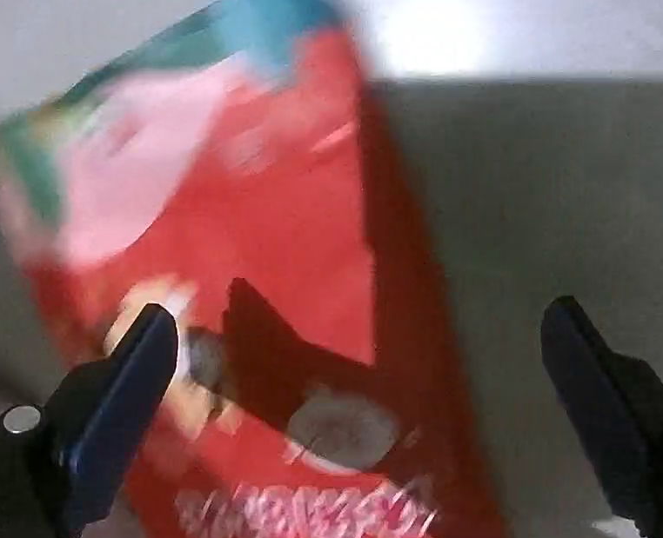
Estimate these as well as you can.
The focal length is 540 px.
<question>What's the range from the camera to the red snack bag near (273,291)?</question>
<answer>It's 5.5in away.</answer>
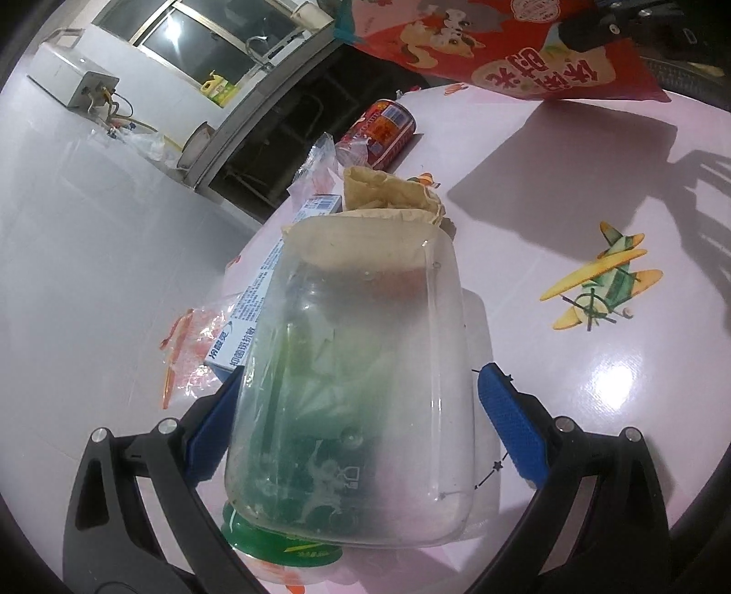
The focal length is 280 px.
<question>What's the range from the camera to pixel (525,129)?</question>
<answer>It's 7.7in away.</answer>
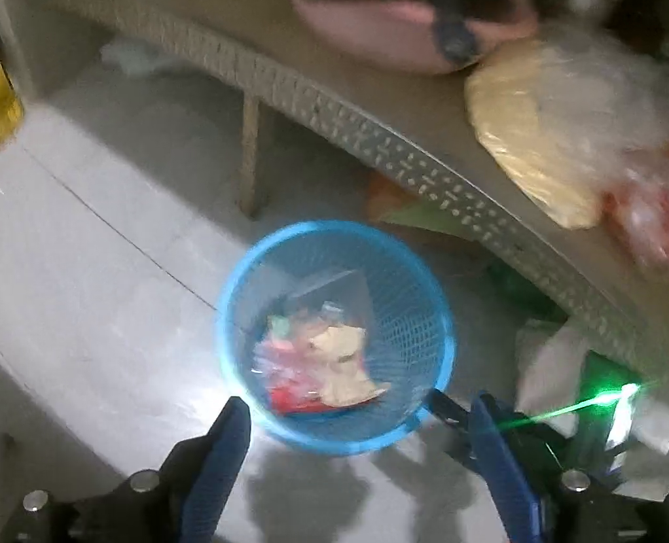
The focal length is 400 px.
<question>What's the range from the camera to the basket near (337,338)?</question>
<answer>It's 20.8in away.</answer>
